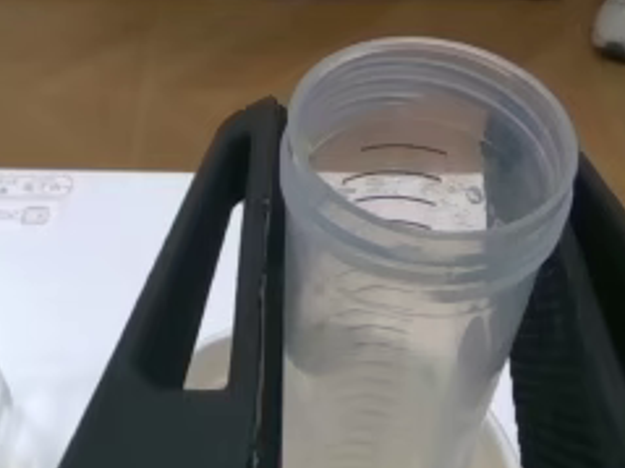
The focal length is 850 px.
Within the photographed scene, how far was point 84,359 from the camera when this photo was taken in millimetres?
276

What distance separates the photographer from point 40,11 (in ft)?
5.136

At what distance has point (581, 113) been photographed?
4.595 ft

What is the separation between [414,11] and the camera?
1.580m

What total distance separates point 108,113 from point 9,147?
164mm

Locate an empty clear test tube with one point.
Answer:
[393,294]

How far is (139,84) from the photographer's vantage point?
143.7 cm

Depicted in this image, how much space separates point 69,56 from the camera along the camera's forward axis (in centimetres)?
148.1

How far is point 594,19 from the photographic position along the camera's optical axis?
1.569 metres

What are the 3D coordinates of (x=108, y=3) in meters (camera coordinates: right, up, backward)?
(-0.384, 0.435, -1.579)

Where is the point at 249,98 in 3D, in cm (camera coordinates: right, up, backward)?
(-10.4, 22.9, -141.6)

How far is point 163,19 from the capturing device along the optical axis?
1.551 meters
